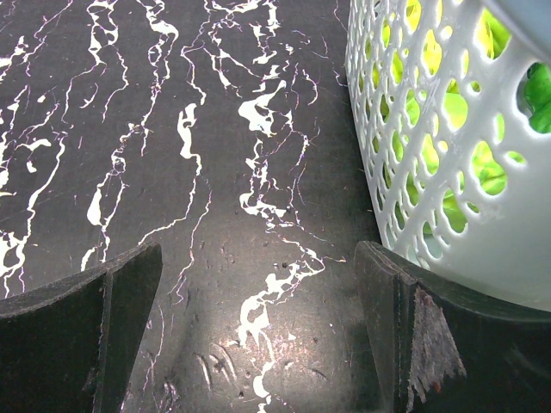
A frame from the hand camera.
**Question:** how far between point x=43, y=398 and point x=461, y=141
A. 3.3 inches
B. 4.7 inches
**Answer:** B.

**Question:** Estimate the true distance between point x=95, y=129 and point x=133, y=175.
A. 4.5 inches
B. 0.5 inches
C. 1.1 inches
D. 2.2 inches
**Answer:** D.

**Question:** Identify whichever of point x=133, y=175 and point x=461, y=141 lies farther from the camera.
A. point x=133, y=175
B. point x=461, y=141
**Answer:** A.

